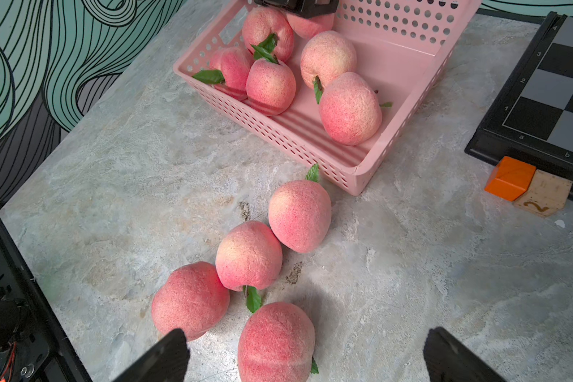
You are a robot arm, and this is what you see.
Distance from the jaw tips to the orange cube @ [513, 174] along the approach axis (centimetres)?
approximately 17.5 centimetres
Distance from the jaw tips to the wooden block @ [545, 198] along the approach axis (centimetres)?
approximately 15.1 centimetres
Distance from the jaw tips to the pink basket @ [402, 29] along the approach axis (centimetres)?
approximately 36.2 centimetres
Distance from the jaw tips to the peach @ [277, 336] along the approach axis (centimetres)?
approximately 8.2 centimetres
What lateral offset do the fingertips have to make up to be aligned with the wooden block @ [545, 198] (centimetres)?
right: 23.5 centimetres
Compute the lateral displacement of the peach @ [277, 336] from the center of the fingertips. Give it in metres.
left: 0.021 metres
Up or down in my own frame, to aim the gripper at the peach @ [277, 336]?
down
